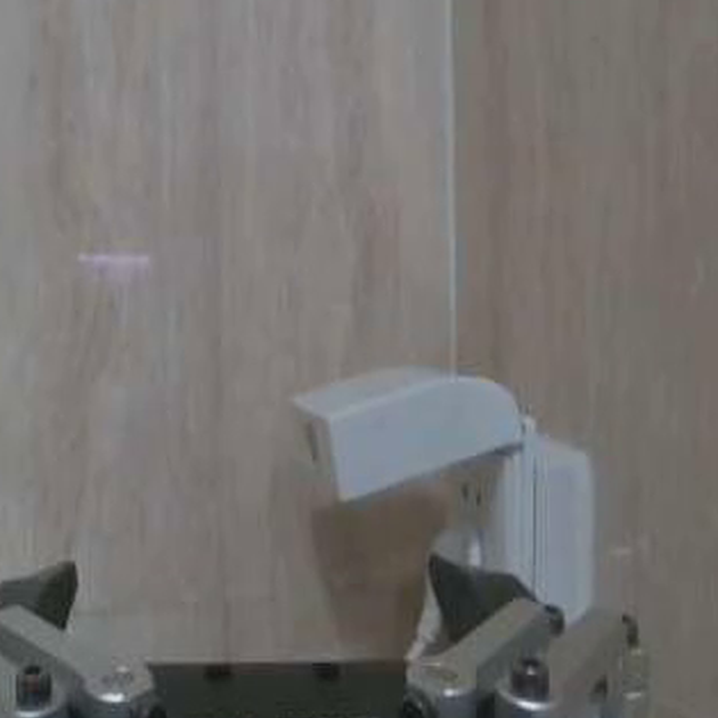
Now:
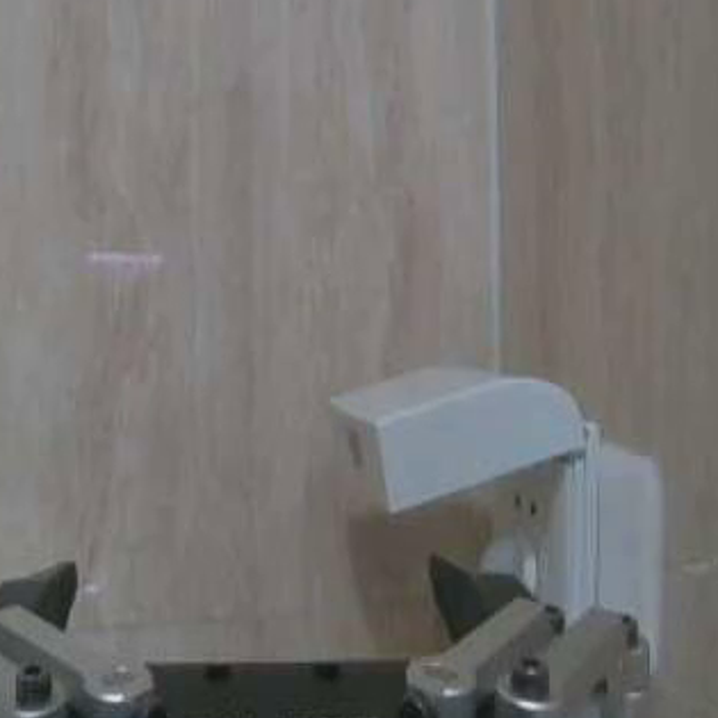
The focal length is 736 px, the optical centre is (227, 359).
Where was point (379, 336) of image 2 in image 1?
[338, 337]
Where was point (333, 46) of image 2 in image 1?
[296, 67]
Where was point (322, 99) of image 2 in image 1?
[285, 116]
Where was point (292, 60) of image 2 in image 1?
[257, 79]
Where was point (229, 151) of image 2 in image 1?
[197, 165]
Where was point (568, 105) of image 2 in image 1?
[514, 124]
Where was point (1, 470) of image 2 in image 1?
out of view
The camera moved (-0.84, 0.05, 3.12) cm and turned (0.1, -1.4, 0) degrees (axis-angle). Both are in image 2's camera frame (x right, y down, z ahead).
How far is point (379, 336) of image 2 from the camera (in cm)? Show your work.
Same point in image 1: (338, 337)
Lens distortion: small
Without the rotation = (338, 337) rotated by (-0.1, 1.4, 0) degrees = (356, 338)
Parallax in x = 356 - 379 = -23 px
Pixels from centre = 356 - 227 = 129 px
Depth = (focal length * move right - pixels from centre * move ahead) / parallax = (736 * (-0.84) - 129 * 3.12) / (-23) = (-618.24 - 402.48) / (-23) = -1020.72 / (-23) = 44.4 cm
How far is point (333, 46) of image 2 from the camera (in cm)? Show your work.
Same point in image 1: (296, 67)
Lens distortion: small, but non-square pixels can throw off triangulation
Depth by eye ~ 45.3 cm
